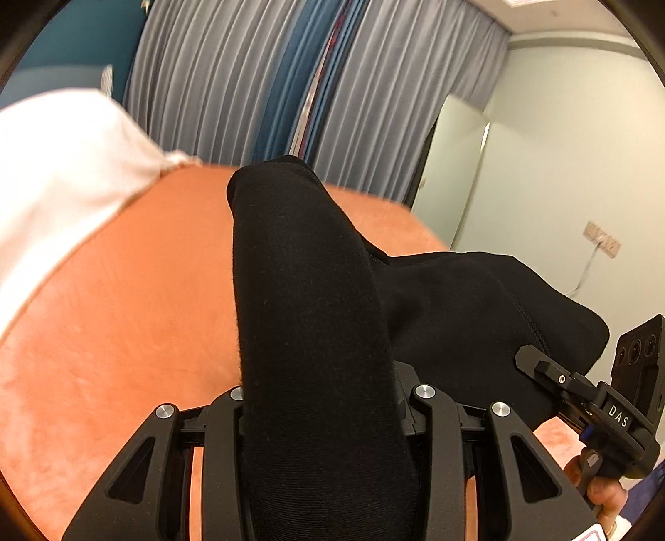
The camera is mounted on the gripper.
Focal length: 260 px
(1) distance camera pixel (501,226)
[mm] Format: JSON
Solution: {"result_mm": 1473}
(2) Does the black pants at (308,291) fall at a range of less than 200 mm from the camera? Format: JSON
Solution: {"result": true}
(3) For this image, is the tall pale panel at (453,167) less than 3500 mm away from the camera? Format: JSON
Solution: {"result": true}
(4) ok so the orange bed cover at (125,316) and pixel (196,428), which one is further away from the camera in this shot
Format: JSON
Solution: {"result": "orange bed cover at (125,316)"}
